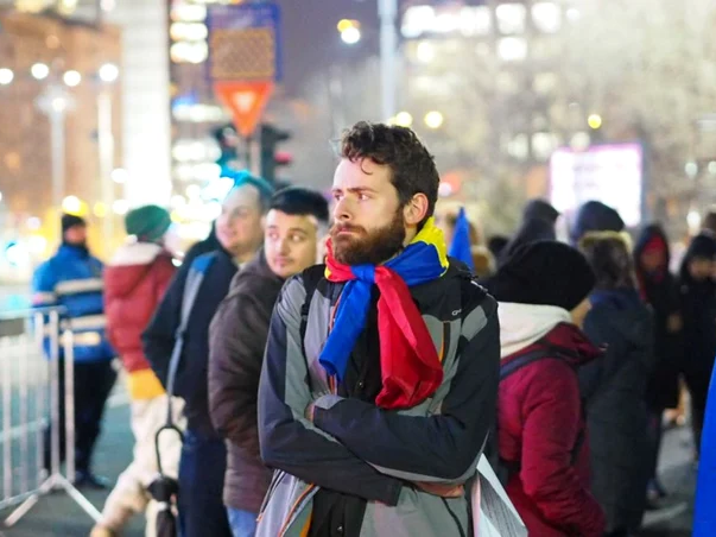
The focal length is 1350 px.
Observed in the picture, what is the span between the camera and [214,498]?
587 centimetres

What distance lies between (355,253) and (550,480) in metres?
1.59

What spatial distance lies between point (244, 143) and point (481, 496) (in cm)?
1080

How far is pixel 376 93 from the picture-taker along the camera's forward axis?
5698 cm

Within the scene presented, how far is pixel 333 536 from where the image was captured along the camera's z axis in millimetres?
3355

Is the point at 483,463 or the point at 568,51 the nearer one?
the point at 483,463

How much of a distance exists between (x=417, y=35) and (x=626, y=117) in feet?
67.0

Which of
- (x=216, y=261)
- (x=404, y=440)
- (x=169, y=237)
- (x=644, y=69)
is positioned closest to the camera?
(x=404, y=440)

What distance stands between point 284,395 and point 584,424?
74.9 inches

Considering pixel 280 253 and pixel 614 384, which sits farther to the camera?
pixel 614 384

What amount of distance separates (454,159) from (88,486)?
57.2m

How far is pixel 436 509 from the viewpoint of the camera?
3390 millimetres

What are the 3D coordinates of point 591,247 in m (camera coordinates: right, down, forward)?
(1.39, -0.12, 8.07)

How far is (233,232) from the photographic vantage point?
6.49 metres

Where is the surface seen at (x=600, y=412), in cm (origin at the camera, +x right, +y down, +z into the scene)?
(133, 79, 744)

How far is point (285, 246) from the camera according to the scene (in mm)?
5393

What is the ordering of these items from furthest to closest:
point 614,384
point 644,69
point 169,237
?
point 644,69 → point 169,237 → point 614,384

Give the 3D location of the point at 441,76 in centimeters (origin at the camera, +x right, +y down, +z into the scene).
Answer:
(430, -993, 7015)

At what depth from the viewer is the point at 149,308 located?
938 cm

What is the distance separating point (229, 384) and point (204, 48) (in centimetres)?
994

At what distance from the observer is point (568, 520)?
4.67 metres

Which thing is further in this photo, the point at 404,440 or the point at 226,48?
the point at 226,48

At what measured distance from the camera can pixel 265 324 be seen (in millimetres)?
5213
